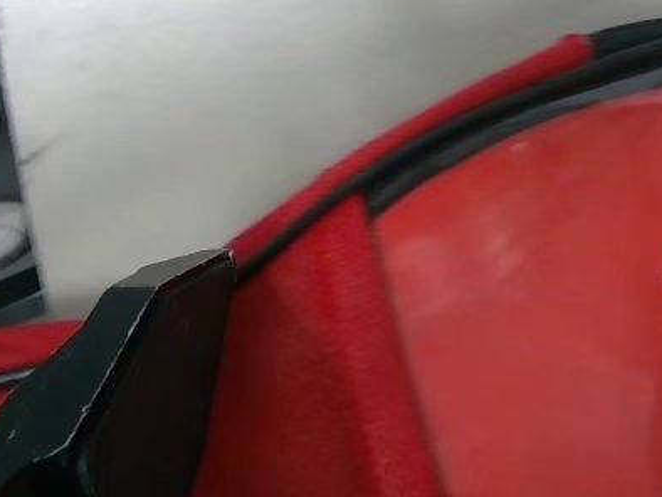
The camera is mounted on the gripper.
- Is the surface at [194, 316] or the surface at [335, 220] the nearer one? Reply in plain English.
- The nearer one is the surface at [194, 316].
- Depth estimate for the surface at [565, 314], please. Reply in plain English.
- Somewhere near 10.0 cm.
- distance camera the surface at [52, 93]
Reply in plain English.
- 14.5 cm.
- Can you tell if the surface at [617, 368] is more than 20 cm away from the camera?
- Nope
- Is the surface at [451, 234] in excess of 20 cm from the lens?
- Nope
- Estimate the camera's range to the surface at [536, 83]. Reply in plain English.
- Somewhere near 11.0 cm.
